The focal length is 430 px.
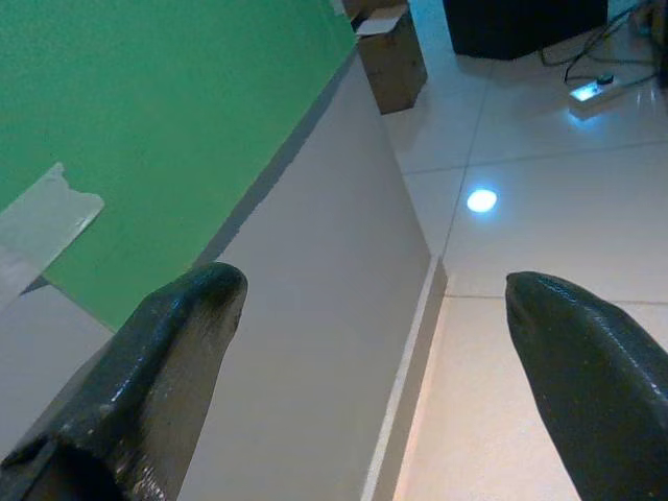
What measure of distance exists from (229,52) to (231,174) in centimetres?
13.4

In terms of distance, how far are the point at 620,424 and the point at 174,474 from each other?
7.3 cm

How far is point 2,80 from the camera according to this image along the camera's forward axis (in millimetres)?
287

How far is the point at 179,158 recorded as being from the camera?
404 millimetres

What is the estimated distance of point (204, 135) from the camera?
0.430 metres

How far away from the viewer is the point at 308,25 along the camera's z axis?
58.4 cm

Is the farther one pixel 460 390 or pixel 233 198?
pixel 460 390

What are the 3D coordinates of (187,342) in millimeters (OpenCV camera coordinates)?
(-26, 15, 73)

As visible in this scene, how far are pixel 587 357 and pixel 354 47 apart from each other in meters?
0.732

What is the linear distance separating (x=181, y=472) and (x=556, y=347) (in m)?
0.074

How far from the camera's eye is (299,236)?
0.571 m

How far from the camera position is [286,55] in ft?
1.784

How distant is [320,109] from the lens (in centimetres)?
61.7

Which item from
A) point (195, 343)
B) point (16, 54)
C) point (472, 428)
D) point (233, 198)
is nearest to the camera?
point (195, 343)

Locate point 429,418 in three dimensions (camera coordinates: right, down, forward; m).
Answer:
(0.187, 0.329, 0.848)

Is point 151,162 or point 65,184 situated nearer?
point 65,184

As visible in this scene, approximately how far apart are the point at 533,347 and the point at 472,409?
82.0cm

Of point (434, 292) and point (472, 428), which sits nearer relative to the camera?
point (472, 428)

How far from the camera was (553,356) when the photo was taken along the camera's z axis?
0.082m

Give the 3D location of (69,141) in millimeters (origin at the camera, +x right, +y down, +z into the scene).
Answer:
(-205, -87, 322)

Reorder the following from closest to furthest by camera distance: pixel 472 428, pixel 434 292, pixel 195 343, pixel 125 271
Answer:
pixel 195 343
pixel 125 271
pixel 472 428
pixel 434 292

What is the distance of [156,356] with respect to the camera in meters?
0.065

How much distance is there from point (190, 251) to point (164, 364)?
0.370m
